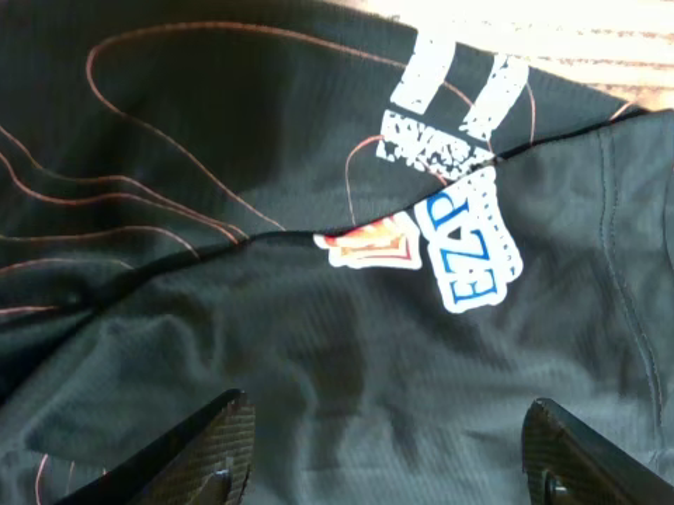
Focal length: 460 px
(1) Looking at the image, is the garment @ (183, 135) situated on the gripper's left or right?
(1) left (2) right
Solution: 1
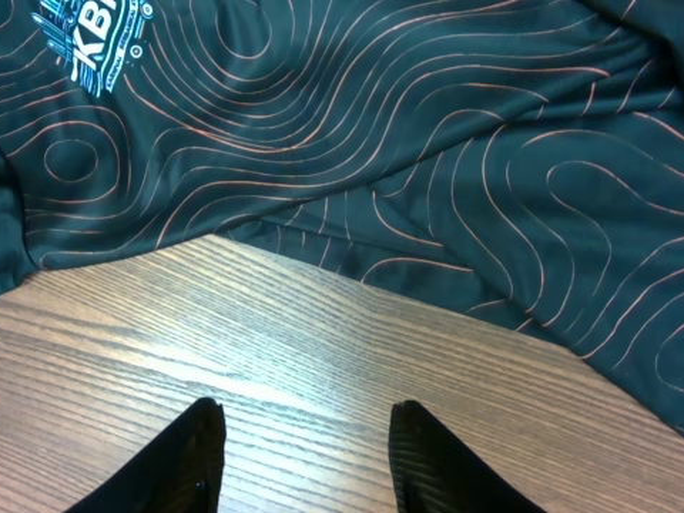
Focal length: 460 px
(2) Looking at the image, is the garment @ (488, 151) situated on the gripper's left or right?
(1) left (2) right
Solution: 2
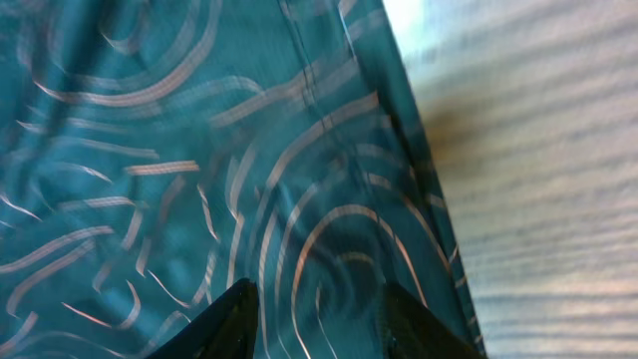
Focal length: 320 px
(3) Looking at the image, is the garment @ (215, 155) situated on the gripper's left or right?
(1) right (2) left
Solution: 2
